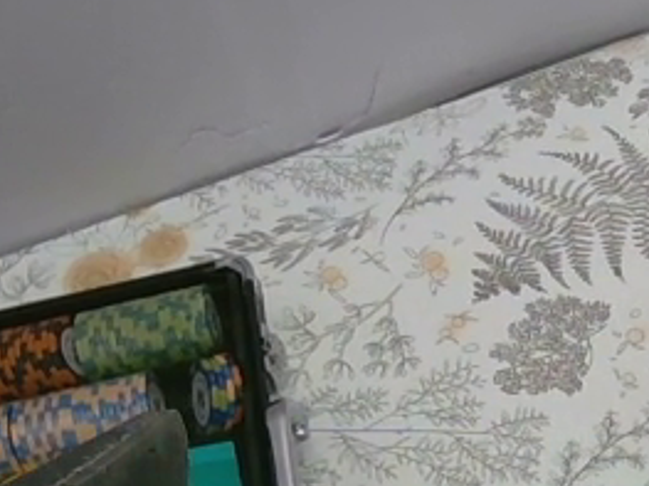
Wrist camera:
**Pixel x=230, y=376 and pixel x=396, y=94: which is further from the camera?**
pixel x=396, y=94

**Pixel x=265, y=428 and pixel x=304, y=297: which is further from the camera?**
pixel x=304, y=297

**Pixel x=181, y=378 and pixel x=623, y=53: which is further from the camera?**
pixel x=623, y=53

